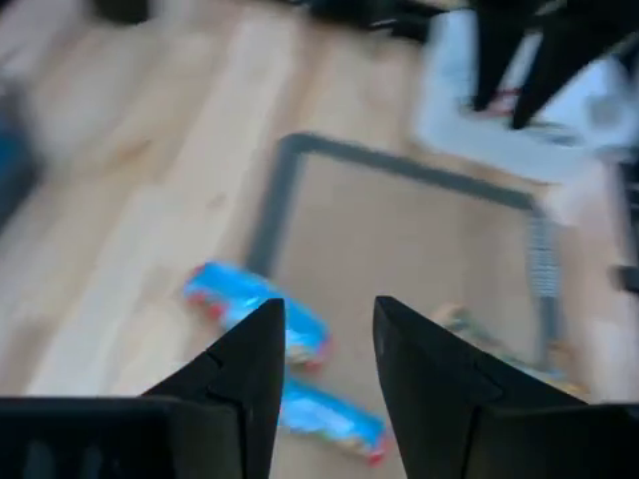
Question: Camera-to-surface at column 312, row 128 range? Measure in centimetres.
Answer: The surface at column 312, row 128 sits about 46.4 centimeters away.

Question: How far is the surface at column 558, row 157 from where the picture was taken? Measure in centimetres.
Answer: It's about 45.7 centimeters away.

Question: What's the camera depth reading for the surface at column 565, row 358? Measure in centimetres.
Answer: The camera is 35.2 centimeters from the surface at column 565, row 358.

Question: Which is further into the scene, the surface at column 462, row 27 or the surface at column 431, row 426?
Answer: The more distant is the surface at column 462, row 27.

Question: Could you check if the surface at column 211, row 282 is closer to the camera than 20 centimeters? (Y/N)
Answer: N

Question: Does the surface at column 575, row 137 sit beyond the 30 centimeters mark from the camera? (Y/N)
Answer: Y

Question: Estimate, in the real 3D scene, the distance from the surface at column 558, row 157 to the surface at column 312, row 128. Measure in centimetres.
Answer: That's roughly 25.6 centimeters.

